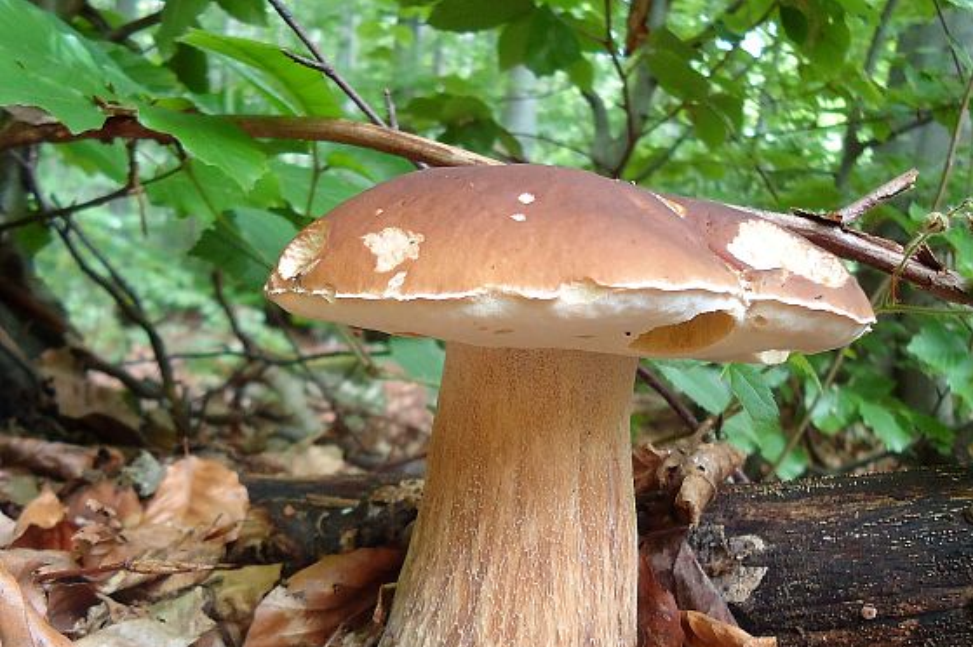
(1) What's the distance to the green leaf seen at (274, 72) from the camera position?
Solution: That's 30.7cm.
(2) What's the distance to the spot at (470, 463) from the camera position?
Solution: That's 26.9cm.
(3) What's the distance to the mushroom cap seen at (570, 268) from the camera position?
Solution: That's 20.8cm.
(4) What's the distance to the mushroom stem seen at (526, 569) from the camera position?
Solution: That's 26.5cm.
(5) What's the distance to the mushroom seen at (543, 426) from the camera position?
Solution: That's 26.3cm.
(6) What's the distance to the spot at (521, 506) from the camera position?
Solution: That's 26.5cm.
